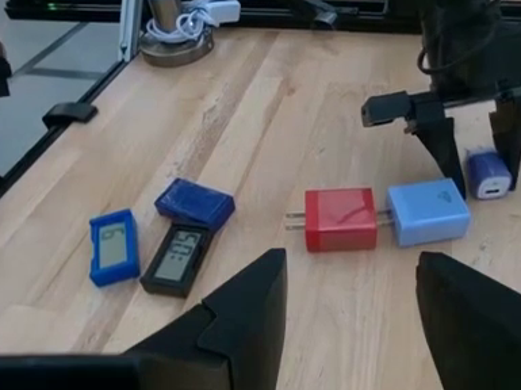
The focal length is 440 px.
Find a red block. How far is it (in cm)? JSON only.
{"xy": [340, 209], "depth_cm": 34.4}
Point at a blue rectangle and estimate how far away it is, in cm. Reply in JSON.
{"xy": [123, 270], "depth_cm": 33.5}
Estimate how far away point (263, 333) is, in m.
0.076
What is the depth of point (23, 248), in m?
0.372
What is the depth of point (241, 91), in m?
0.518
